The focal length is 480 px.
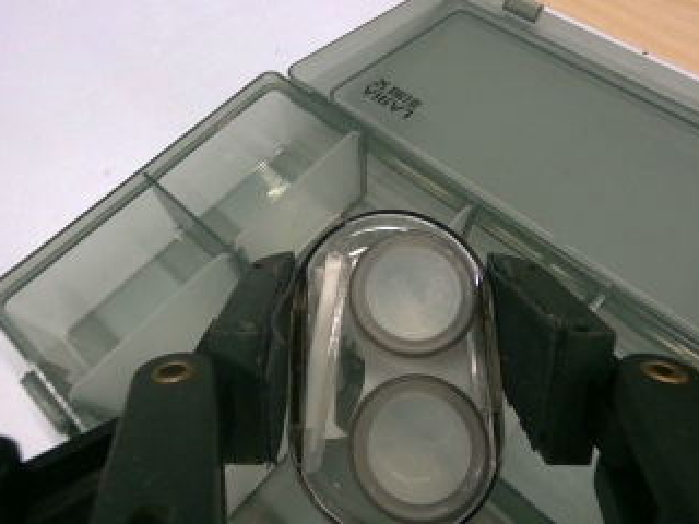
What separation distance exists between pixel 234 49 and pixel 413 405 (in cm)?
23.2

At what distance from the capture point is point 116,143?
0.23m

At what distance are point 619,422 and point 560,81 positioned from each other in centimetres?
20.5

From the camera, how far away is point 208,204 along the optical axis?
8.05 inches

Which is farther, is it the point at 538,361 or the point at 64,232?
the point at 64,232

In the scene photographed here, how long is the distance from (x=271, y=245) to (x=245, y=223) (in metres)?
0.04

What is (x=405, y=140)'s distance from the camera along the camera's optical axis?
20.2 centimetres

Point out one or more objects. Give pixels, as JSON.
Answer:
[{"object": "clear oval case", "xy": [396, 365]}]

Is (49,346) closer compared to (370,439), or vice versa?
(370,439)

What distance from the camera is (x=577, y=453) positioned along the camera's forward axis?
71mm

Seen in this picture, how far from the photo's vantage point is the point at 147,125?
9.07 inches

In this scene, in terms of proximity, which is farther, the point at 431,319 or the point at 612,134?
the point at 612,134

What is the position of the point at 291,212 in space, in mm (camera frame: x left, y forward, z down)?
(20, 166, -17)

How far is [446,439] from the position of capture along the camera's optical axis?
0.256 feet

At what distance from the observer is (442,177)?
16.1 cm

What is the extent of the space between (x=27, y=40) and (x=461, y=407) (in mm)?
306

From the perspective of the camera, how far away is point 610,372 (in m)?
0.07

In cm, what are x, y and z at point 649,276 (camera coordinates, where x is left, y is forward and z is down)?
(-11.4, 17.9, 0.5)
